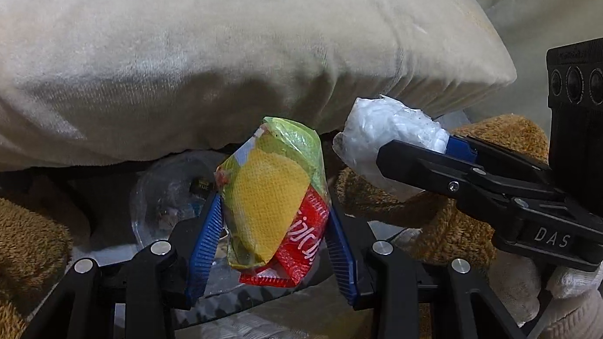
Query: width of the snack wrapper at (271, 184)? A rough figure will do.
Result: 4 centimeters
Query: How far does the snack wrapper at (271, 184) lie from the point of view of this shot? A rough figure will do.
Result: 10 centimeters
